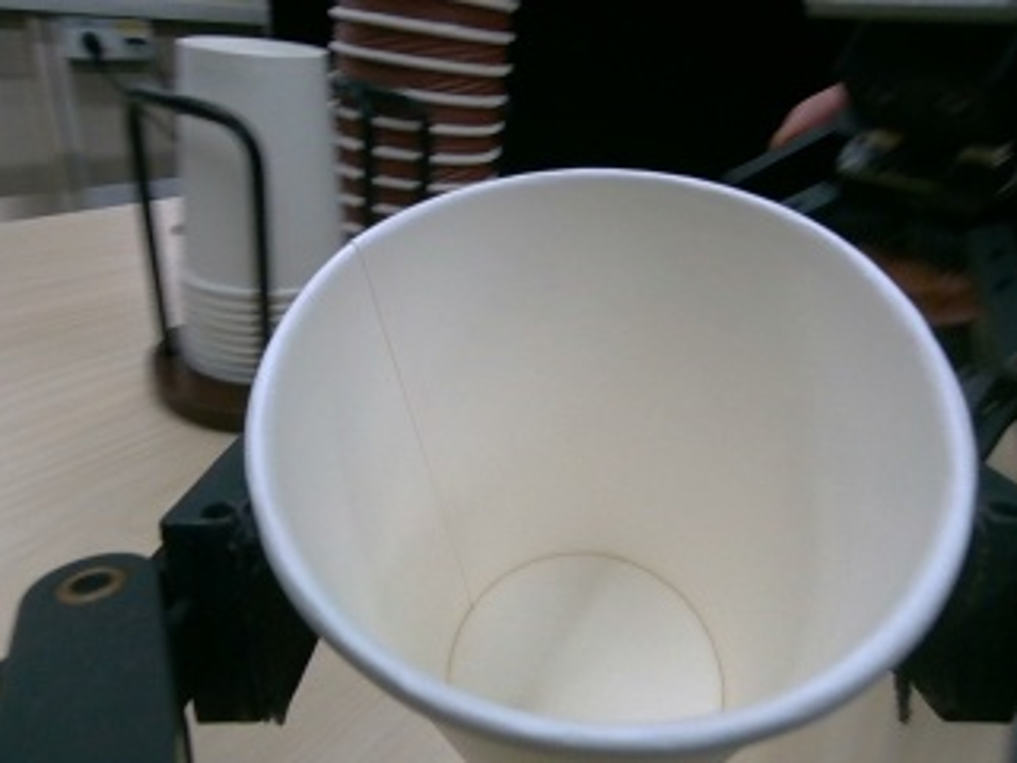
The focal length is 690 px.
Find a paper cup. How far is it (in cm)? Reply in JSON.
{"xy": [614, 456], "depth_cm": 11.5}
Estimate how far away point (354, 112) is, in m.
0.318
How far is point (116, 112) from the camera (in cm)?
149.0
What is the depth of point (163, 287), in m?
0.300
